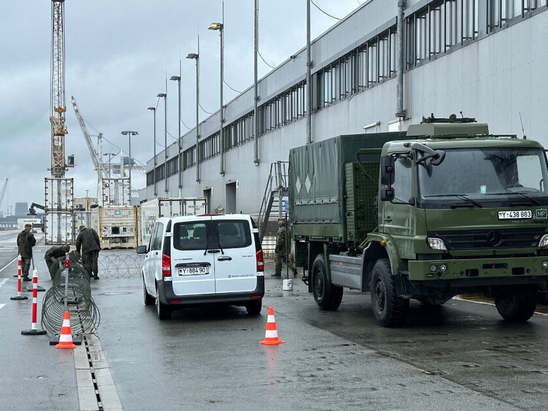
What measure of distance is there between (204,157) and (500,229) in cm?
6276

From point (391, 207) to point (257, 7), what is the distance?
36414 mm

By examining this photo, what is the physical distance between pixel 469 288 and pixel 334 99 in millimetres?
26556

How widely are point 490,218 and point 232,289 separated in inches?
197

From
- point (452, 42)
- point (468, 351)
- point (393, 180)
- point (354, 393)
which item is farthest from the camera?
point (452, 42)

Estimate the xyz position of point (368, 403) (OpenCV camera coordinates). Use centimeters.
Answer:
(86, 182, 804)

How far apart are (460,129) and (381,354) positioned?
15.6 feet

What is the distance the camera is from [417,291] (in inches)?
517

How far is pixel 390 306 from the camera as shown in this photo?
13.4m

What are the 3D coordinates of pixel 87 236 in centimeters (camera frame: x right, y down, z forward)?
(-576, 97, 2697)

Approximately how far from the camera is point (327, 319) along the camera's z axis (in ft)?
50.4

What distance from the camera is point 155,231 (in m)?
17.3

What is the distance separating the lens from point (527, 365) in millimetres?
9923

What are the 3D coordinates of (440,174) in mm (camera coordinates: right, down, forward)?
(2465, -465, 12960)

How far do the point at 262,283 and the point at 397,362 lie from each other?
5.82m

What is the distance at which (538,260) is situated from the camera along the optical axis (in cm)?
1287

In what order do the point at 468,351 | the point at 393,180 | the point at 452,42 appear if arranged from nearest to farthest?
1. the point at 468,351
2. the point at 393,180
3. the point at 452,42

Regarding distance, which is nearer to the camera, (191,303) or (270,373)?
(270,373)

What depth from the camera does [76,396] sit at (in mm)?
8699

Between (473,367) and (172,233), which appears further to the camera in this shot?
(172,233)

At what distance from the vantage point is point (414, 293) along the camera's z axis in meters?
13.2

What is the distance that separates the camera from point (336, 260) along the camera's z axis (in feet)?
52.2

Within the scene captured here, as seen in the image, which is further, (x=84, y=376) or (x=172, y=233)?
(x=172, y=233)
